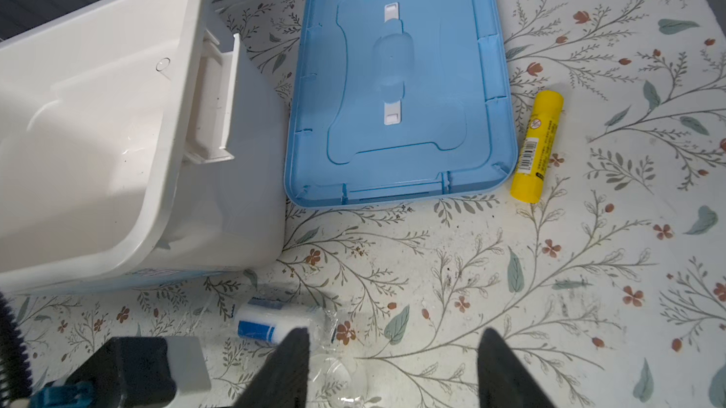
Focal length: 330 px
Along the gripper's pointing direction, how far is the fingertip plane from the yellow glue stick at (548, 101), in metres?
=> 0.226
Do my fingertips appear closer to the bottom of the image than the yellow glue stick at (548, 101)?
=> Yes.
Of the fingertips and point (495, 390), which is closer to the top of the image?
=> The fingertips.
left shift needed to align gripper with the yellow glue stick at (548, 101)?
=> No.
